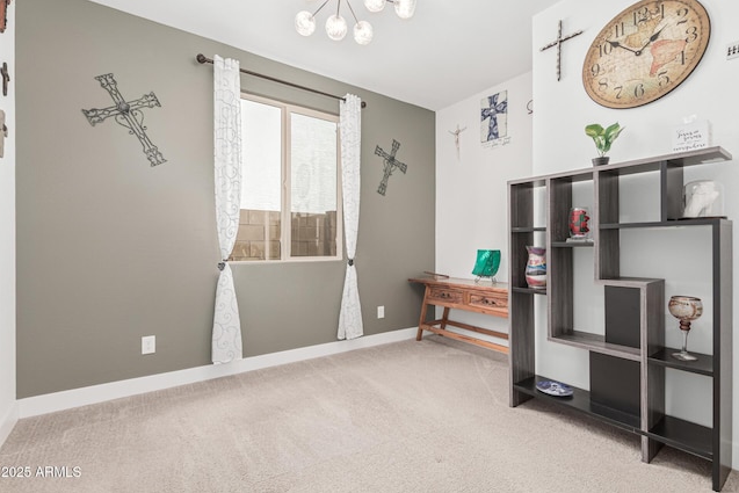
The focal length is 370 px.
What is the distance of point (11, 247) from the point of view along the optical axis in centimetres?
217

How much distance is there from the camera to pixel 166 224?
8.97 ft

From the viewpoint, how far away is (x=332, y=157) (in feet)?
11.9

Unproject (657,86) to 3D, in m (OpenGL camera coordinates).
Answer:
(1.55, 0.86, -1.98)

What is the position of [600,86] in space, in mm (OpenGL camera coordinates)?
(1389, 964, -2218)

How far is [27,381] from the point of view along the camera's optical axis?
2283mm

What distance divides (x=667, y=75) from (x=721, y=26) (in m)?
0.26

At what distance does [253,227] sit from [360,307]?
1294mm

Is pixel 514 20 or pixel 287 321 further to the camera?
pixel 287 321

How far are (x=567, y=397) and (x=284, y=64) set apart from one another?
11.0 ft

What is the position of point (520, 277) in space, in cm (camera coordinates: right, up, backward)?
(98, -20, -240)

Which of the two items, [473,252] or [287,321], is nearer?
[287,321]

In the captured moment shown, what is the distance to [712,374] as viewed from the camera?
159cm

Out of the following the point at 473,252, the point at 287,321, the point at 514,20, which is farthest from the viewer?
the point at 473,252

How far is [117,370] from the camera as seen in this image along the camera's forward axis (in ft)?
8.40

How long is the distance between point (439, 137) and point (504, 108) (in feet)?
2.95

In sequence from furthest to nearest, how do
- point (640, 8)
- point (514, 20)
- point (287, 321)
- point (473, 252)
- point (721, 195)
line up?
1. point (473, 252)
2. point (287, 321)
3. point (514, 20)
4. point (640, 8)
5. point (721, 195)

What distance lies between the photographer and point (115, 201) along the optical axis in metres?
2.55

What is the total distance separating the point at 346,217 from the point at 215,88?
1.53 meters

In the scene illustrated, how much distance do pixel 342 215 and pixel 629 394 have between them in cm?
263

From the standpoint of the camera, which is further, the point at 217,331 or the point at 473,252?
the point at 473,252

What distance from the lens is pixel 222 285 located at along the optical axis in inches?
113

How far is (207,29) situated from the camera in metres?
2.79
